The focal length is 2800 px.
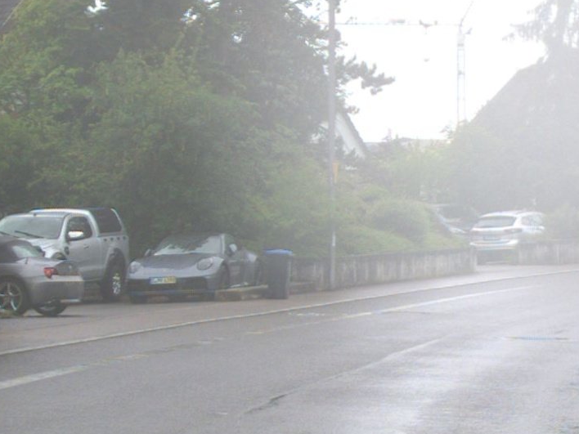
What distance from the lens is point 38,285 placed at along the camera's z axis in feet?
145

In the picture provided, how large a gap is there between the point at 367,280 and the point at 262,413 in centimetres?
3671

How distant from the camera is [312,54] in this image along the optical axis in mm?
65302

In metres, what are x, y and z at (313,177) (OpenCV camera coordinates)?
(0.49, -0.81, 58.01)

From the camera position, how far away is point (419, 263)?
6355 centimetres

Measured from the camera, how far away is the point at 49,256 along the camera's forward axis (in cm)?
4462

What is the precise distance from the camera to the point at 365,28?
2604 inches

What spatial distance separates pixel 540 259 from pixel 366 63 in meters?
13.8

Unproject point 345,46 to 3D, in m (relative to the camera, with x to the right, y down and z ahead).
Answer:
(1.57, -4.72, 78.34)

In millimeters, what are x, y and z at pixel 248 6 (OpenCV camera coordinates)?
(-943, -4736, 63673)

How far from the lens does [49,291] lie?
44.4 m

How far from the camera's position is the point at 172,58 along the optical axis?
199ft

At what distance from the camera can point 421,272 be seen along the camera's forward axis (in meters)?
63.5

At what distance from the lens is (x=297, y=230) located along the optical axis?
187 ft
